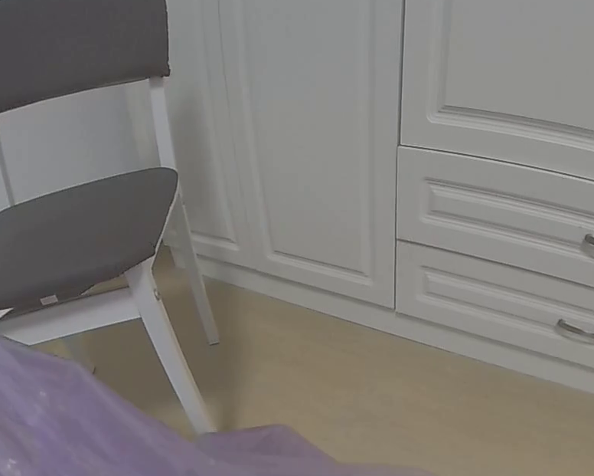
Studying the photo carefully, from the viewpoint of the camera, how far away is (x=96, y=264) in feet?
1.44

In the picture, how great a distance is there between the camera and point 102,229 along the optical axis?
1.691ft

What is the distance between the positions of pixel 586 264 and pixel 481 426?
0.36 meters

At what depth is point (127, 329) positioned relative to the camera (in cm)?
108.0

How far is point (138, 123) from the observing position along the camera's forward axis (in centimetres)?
112.1

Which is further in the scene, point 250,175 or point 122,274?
point 250,175

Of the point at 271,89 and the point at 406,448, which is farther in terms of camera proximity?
the point at 271,89

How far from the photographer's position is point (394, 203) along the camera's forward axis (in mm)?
744

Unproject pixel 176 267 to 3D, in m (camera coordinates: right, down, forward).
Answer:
(-0.400, 0.088, 1.354)

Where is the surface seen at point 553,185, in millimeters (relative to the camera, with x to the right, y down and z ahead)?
(388, -99, 538)

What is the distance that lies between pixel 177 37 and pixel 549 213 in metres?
0.87

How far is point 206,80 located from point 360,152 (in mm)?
408

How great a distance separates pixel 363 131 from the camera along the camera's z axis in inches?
28.58

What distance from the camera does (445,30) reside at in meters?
0.57

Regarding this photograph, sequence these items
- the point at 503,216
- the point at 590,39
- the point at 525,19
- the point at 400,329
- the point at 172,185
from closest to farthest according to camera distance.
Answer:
1. the point at 590,39
2. the point at 525,19
3. the point at 503,216
4. the point at 172,185
5. the point at 400,329

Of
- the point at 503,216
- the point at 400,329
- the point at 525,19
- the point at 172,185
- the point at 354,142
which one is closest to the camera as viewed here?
the point at 525,19

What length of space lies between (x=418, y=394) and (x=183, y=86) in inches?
34.25

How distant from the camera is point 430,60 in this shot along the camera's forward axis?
1.972 ft

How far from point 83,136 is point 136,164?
178mm

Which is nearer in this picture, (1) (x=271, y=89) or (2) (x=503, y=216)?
(2) (x=503, y=216)

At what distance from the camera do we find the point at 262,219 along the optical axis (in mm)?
986

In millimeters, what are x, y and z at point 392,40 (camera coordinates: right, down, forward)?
(137, -327, 627)

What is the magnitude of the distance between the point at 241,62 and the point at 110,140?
0.53m
